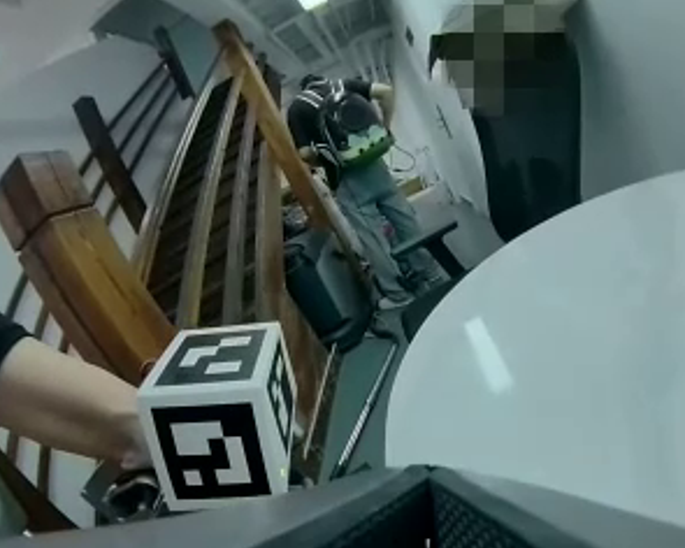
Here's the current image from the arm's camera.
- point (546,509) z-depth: 0.06 metres.
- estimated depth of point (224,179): 1.71 metres.
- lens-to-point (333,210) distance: 2.68 metres.
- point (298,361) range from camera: 1.61 metres.
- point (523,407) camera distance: 0.17 metres.
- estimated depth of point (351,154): 1.89 metres.
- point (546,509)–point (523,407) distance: 0.12 metres.
